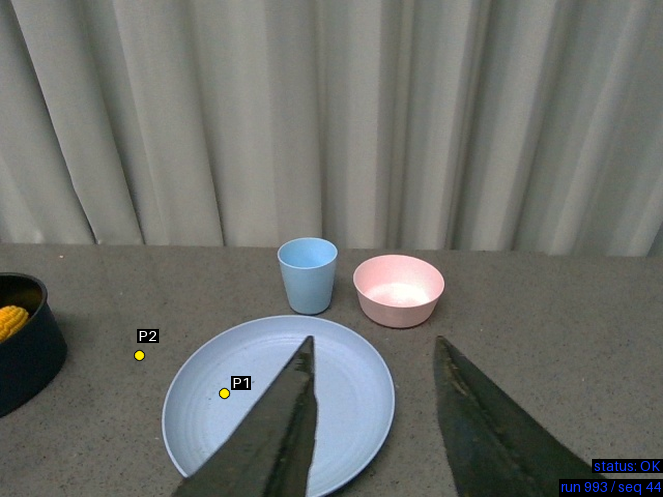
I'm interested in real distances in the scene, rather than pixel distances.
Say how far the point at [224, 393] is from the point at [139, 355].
0.137 meters
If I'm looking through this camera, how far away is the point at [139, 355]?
0.499 meters
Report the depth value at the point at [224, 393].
0.438 meters
